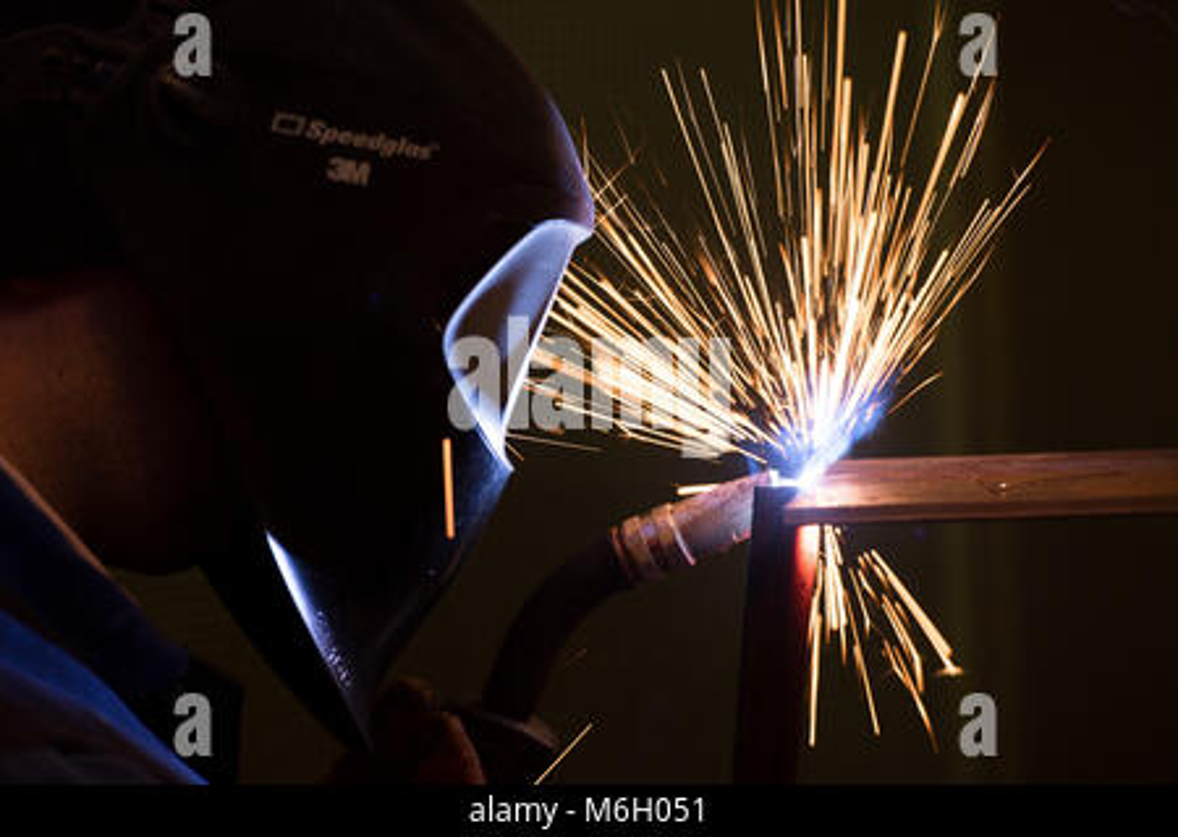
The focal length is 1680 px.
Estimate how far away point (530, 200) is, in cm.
71.7
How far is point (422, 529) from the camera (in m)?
0.744
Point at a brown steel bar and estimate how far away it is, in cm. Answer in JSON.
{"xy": [773, 647], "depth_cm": 76.4}
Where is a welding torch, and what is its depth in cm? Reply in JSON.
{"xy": [579, 600], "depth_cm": 84.3}
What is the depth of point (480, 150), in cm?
71.1
